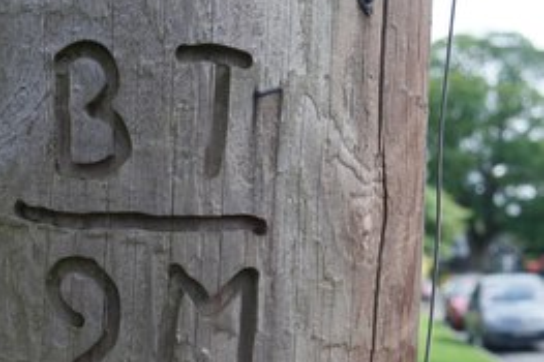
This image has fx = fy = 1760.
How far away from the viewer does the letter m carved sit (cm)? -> 84.0 centimeters.
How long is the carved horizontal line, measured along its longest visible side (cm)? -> 12.0 centimeters.
